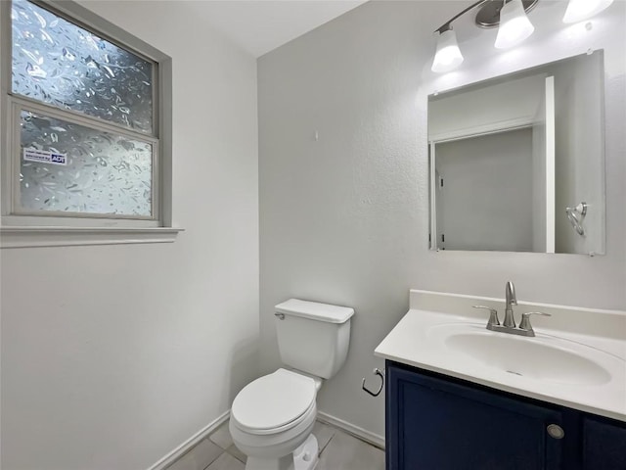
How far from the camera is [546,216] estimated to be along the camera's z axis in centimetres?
106

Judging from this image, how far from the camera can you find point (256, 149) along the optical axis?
1871 millimetres

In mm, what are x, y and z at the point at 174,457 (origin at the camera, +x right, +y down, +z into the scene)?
(-719, 1157, 1373)

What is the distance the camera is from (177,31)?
140 centimetres

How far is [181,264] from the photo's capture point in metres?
1.43

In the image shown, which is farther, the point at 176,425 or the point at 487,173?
the point at 176,425

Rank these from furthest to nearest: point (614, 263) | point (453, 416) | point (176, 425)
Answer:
1. point (176, 425)
2. point (614, 263)
3. point (453, 416)

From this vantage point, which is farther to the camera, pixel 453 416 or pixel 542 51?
pixel 542 51

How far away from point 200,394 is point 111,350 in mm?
590

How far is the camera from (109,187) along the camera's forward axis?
1225mm

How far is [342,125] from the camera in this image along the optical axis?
1.52 metres

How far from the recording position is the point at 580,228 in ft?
3.30

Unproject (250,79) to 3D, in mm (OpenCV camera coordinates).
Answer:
(-431, -1075, 1831)

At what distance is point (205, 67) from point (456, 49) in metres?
1.32

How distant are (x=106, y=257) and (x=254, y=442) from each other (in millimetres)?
986

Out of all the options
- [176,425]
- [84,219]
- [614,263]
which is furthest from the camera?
[176,425]

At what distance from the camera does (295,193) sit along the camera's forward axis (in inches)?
67.1

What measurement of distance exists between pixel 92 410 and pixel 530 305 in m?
1.86

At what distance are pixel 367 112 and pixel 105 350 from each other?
1.70 metres

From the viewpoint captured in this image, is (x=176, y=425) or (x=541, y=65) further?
(x=176, y=425)

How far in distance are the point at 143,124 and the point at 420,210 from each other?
1484 mm

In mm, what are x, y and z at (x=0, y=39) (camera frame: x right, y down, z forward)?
(-1099, -686, 929)

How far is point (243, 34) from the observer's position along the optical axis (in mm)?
1654
